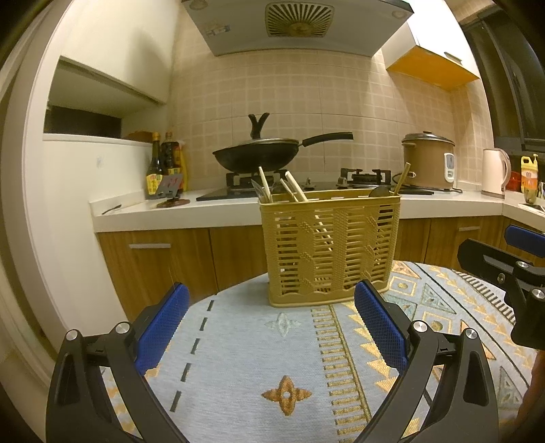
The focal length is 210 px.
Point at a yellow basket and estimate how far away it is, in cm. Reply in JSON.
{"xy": [330, 242], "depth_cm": 24.7}
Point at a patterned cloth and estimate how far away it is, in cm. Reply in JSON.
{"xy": [245, 369], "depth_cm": 17.7}
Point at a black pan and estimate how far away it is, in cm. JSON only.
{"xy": [271, 154], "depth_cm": 63.7}
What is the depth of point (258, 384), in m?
0.16
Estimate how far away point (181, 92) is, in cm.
89.7
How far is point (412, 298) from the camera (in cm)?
24.6
